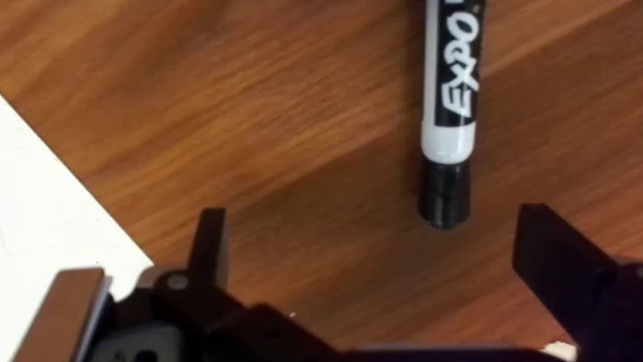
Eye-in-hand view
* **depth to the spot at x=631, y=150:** 20 centimeters
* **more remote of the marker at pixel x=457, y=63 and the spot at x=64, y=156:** The spot at x=64, y=156
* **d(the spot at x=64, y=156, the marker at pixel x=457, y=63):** 14 centimeters
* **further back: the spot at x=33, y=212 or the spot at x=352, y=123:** The spot at x=33, y=212
